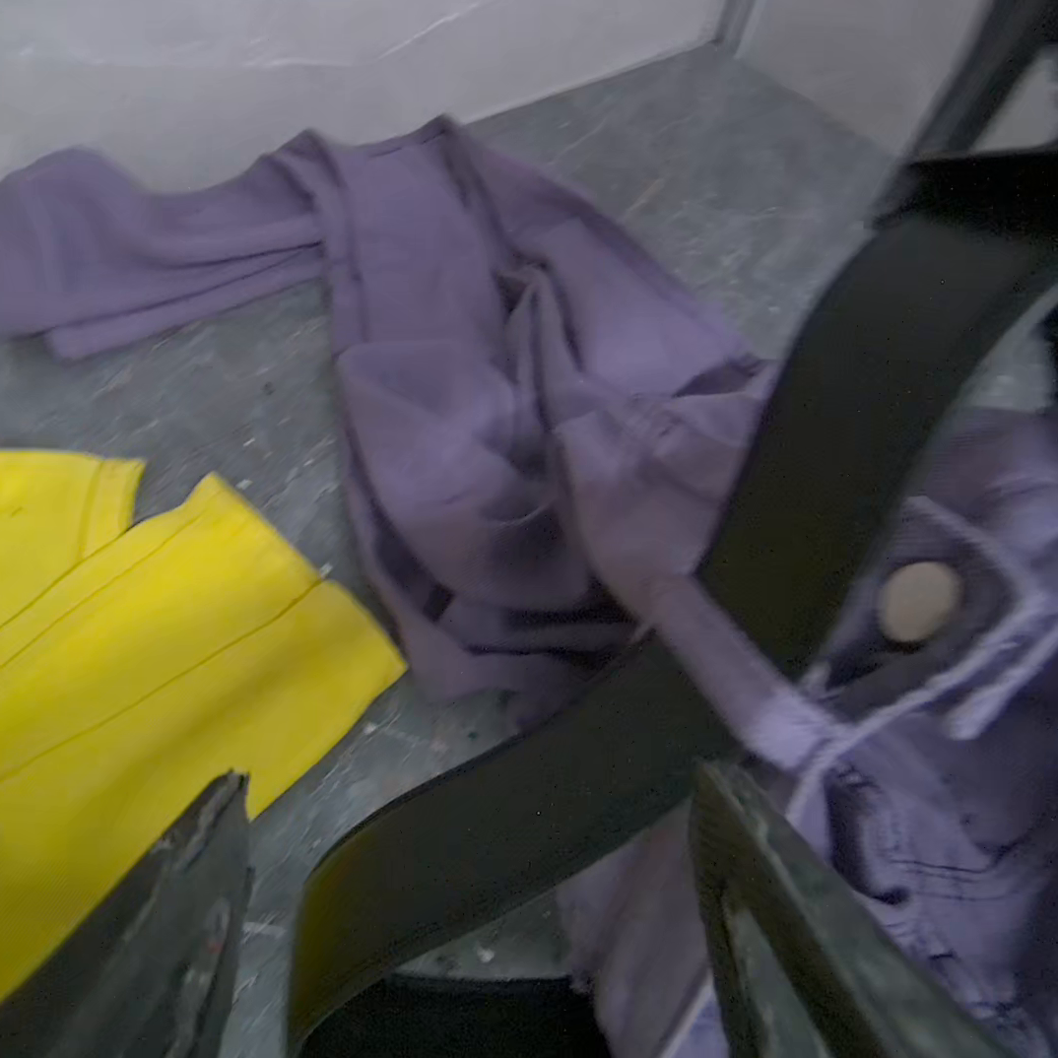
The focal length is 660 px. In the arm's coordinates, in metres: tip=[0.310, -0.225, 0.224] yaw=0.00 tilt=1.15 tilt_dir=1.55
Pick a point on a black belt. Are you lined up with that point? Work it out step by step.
Black belt: pixel (852, 413)
Spot straight below the gripper: (446, 945)
Error right in the image ~ 0.069 m
Error up in the image ~ 0.060 m
Image right, in the arm's axes = (cos(yaw), sin(yaw)) = (cos(0.00), sin(0.00)) = (1.000, 0.000)
Image up, in the arm's axes = (-sin(yaw), cos(yaw)) = (0.000, 1.000)
Move = error right * image right + error up * image up = 0.069 * (1.000, 0.000) + 0.060 * (0.000, 1.000) = (0.069, 0.060) m
Goal = tip + move = (0.310, -0.225) + (0.069, 0.060) = (0.379, -0.165) m
Distance to move = sqrt(0.069**2 + 0.060**2) = 0.091 m
Lined up (within 0.02 m)? 0.091 >= 0.02, so no
